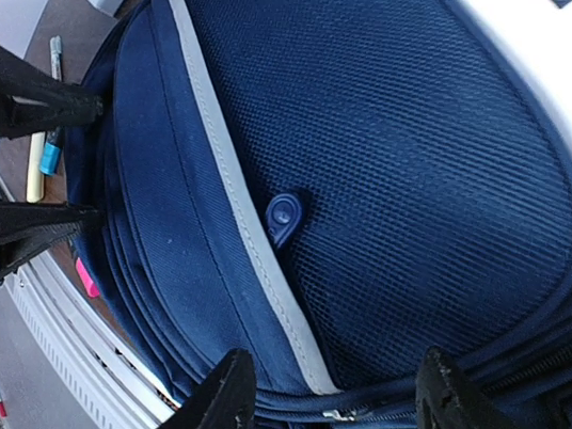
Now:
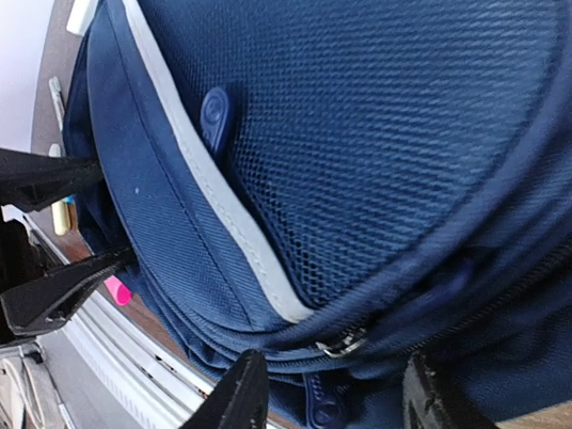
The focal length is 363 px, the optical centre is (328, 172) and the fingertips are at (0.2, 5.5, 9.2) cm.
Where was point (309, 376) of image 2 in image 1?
[295, 425]
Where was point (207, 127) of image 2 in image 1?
[273, 225]
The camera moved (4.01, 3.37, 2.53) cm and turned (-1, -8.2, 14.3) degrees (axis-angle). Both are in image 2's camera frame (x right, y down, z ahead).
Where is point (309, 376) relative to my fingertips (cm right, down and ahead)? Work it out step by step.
Same point in image 1: (295, 425)
Lens distortion: too large to triangulate
Depth ≈ 10.0 cm
Right of the camera ≈ -0.6 cm
Down from the camera ≈ 6.3 cm
From the fingertips = (right, down, depth) - fingertips = (-0.6, 6.3, 10.0) - (0.2, 5.5, 9.2) = (-0.8, 0.8, 0.8) cm
Between the fingers? maybe
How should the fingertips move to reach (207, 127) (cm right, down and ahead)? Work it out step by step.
Same point in image 1: (273, 225)
Lens distortion: small
With the camera's turn undone = (273, 225) rotated by (1, 8.2, -14.3) degrees = (339, 224)
Disparity in x = 339 - 207 = 132 px
Pixels from centre = 339 - 328 = 11 px
Depth = (focal length · move right - pixels from centre · move ahead) / disparity = (363 · 4.01 - 11 · 2.53) / 132 = (1455.63 - 27.83) / 132 = 1427.8 / 132 = 10.8 cm
Right of the camera ≈ -3.8 cm
Down from the camera ≈ -1.4 cm
From the fingertips = (right, down, depth) - fingertips = (-3.8, -1.4, 10.8) - (0.2, 5.5, 9.2) = (-4.0, -6.9, 1.6) cm
Between the fingers? no
